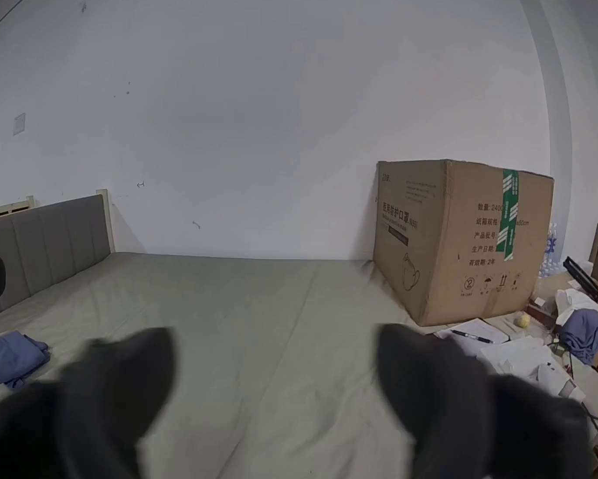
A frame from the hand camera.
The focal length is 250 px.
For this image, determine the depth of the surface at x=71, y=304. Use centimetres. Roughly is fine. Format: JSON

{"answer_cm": 63}

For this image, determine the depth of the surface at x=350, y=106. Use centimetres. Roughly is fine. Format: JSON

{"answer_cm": 107}

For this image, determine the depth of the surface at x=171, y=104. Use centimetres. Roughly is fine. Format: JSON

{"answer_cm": 104}

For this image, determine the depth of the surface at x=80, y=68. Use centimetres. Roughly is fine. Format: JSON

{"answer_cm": 90}

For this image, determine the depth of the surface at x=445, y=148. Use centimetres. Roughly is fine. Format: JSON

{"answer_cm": 111}

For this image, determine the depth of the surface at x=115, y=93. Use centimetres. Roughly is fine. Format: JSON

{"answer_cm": 99}

